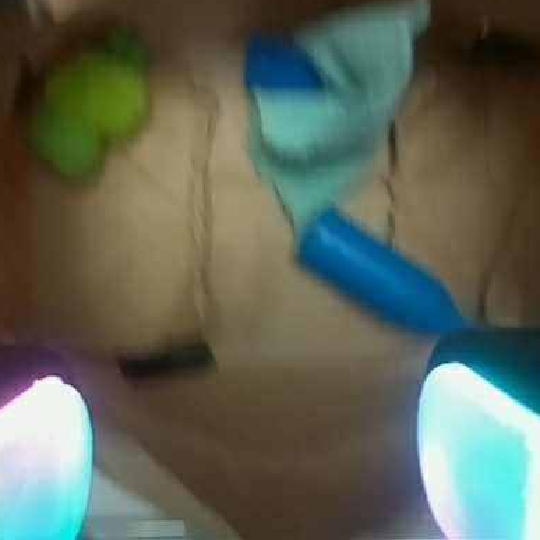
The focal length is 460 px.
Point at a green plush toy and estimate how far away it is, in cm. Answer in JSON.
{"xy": [95, 106], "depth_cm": 23.2}
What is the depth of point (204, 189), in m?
0.26
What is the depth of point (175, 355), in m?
0.25
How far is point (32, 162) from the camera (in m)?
0.25
